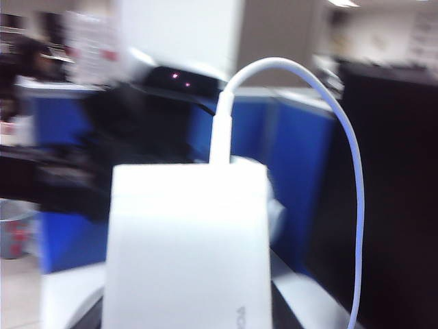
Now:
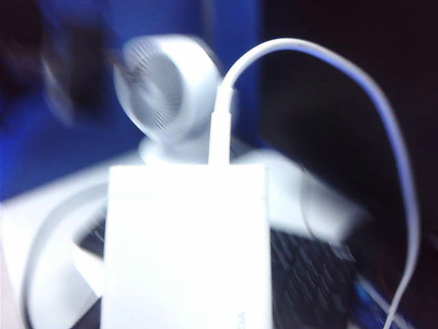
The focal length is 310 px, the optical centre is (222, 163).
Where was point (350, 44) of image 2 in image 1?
[400, 215]
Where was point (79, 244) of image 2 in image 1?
out of view
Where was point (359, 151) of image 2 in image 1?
[402, 309]
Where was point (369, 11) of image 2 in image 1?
[418, 196]
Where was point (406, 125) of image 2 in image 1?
out of view
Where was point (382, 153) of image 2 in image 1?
[424, 317]
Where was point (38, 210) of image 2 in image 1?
[81, 287]
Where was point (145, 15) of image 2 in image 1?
hidden
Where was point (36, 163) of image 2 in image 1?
[93, 242]
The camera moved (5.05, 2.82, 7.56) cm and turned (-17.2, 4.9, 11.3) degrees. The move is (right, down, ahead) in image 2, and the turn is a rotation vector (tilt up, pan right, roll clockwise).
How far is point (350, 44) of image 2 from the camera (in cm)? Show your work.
Match in image 1: (400, 215)
Lens distortion: small
Corrected for the turn = (400, 215) rotated by (17.2, -4.9, -11.3) degrees = (365, 89)
Disparity in y = 89 - 44 = 45 px
Pixels from centre = 89 - 163 = -74 px
Depth = (focal length * move down - pixels from centre * move ahead) / disparity = (310 * 2.82 - (-74) * 7.56) / 45 = (874.2 - (-559.44)) / 45 = 1433.64 / 45 = 31.9 cm
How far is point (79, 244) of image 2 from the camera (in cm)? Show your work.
Match in image 1: out of view, so can't triangulate
Depth by eye: about 53.0 cm
